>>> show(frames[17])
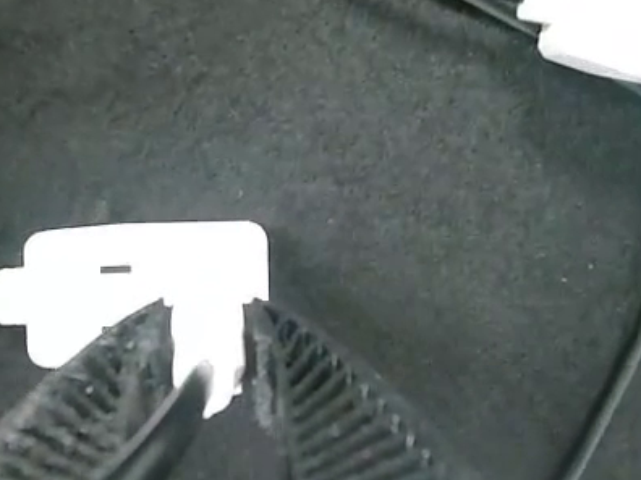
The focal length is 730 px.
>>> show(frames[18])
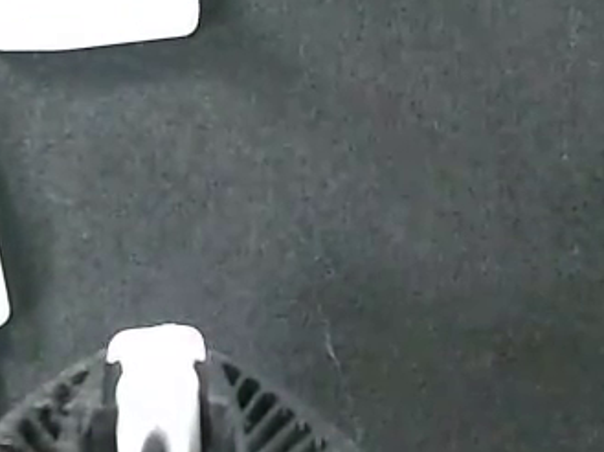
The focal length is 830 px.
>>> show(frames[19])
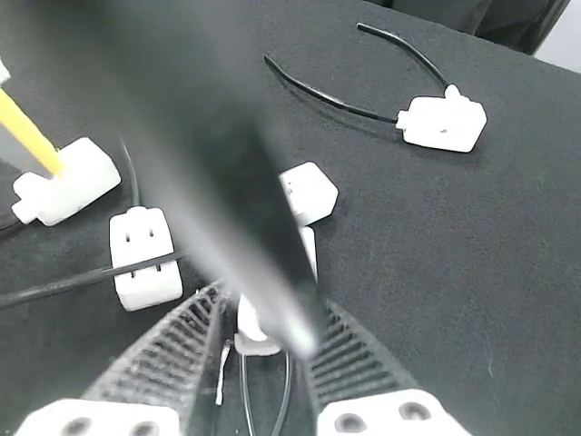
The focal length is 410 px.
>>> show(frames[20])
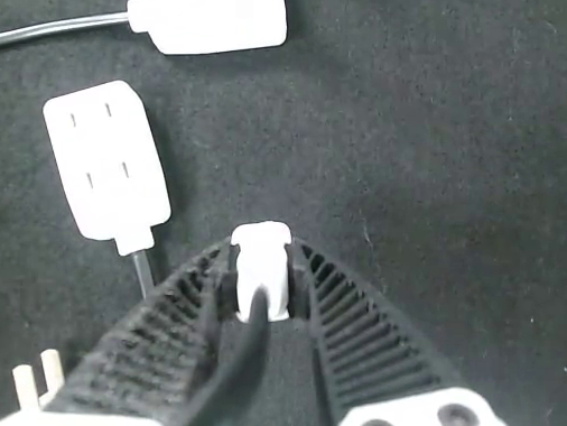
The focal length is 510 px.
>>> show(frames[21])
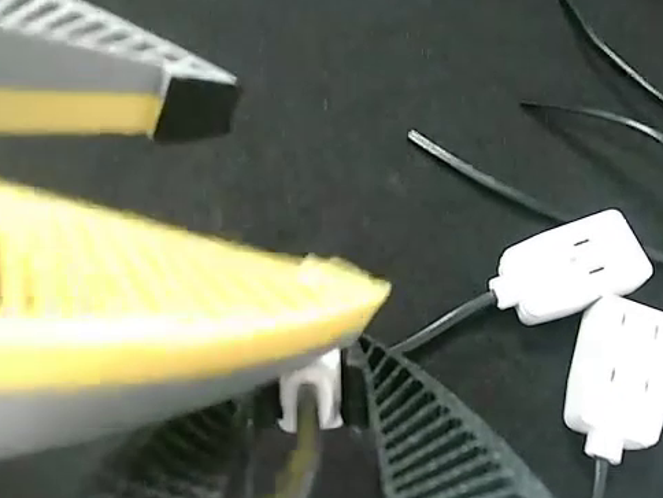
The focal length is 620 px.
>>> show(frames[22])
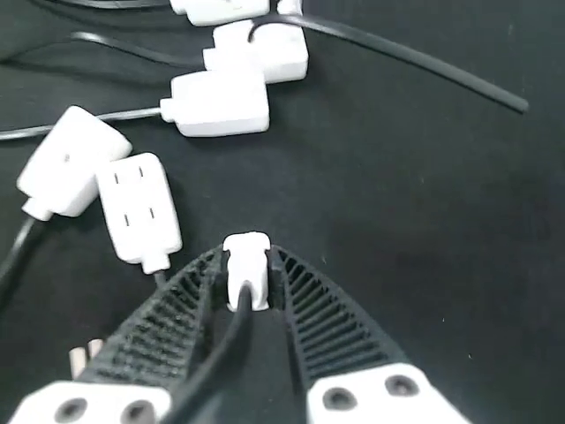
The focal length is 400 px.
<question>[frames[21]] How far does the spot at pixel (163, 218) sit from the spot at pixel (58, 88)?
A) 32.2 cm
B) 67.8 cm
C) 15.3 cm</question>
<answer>C</answer>
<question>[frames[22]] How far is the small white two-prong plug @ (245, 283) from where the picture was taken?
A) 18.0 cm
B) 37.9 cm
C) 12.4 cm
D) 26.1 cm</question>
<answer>C</answer>
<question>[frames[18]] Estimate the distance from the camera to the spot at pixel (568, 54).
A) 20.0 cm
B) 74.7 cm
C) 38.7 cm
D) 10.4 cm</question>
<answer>A</answer>
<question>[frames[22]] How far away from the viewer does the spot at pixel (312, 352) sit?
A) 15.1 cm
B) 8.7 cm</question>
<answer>B</answer>
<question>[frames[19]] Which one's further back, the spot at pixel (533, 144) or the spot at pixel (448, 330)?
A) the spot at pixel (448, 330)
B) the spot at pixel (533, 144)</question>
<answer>B</answer>
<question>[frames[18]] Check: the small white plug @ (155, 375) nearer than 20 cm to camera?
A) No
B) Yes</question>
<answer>B</answer>
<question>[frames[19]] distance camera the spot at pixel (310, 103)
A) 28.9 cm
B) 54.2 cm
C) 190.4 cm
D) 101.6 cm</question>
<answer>A</answer>
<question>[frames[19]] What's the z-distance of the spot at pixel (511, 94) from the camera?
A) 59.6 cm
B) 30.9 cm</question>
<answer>B</answer>
